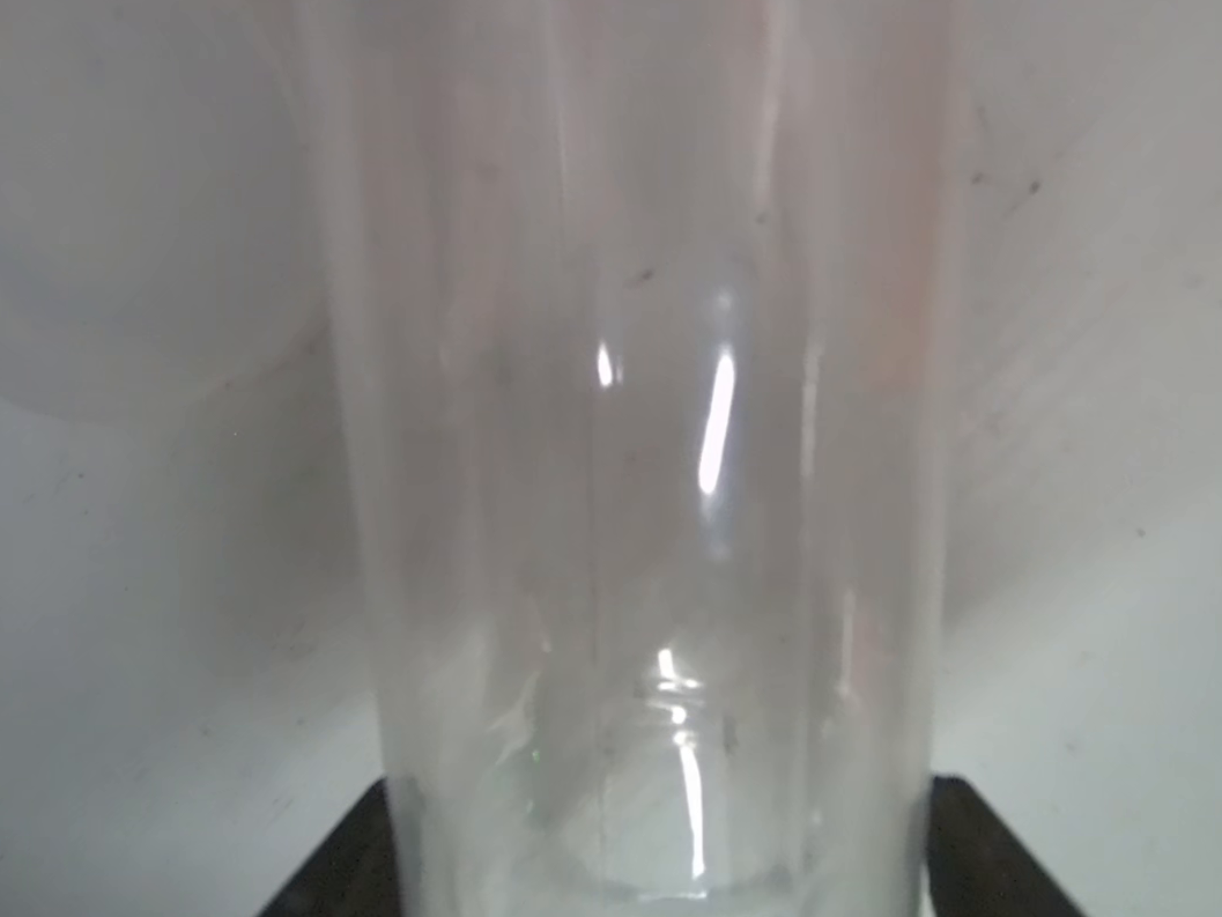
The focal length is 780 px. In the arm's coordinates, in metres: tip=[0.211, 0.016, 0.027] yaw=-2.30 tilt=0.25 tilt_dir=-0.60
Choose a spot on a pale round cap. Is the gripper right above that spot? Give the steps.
Pale round cap: at (54, 170)
Where the gripper would land: (673, 711)
Error right in the picture ≈ -0.082 m
Error up in the picture ≈ 0.072 m
Picture right, in the arm's axes = (cos(yaw), sin(yaw)) = (cos(-2.30), sin(-2.30)) = (-0.666, -0.746)
Picture up, in the arm's axes = (-sin(yaw), cos(yaw)) = (0.746, -0.666)
Move = error right × picture right + error up × picture up = -0.082 × (-0.666, -0.746) + 0.072 × (0.746, -0.666) = (0.108, 0.013) m
New position = tip + move = (0.211, 0.016) + (0.108, 0.013) = (0.319, 0.029) m
Length of the move = √(0.108² + 0.013²) = 0.109 m
Lined up (within 0.02 m)? 0.109 ≥ 0.02, so no
